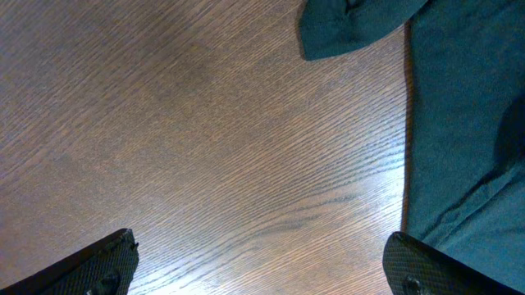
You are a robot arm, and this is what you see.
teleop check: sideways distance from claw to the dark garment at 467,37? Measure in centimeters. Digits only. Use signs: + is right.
14.2
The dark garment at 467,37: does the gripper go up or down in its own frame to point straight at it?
up
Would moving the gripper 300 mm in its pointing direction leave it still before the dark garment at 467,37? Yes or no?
no
